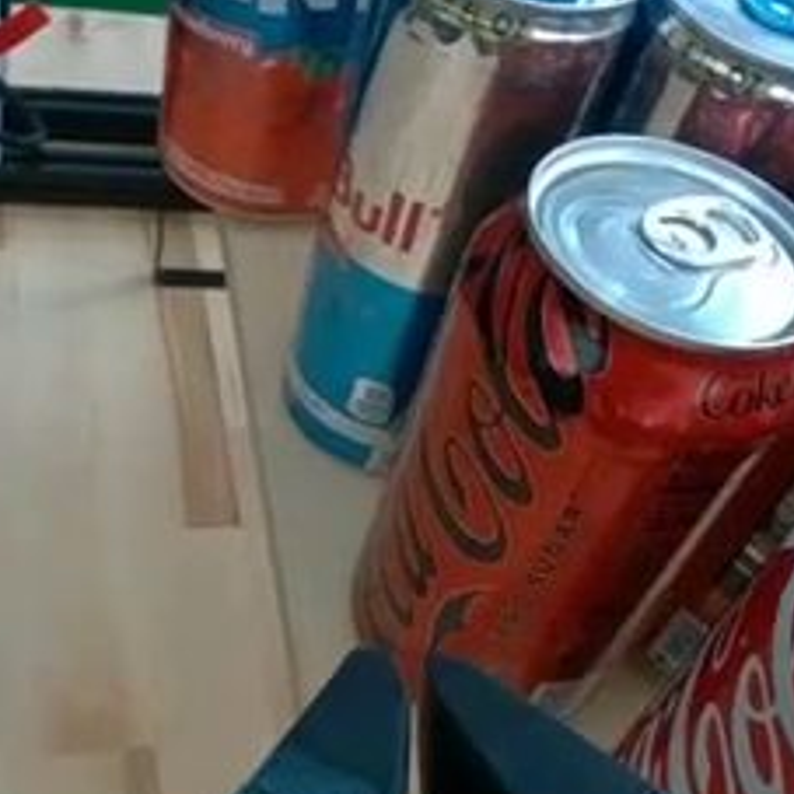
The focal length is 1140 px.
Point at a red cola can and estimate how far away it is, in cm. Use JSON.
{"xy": [624, 369], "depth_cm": 17.5}
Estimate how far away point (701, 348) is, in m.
0.17
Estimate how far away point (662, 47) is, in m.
0.22
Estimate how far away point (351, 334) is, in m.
0.27
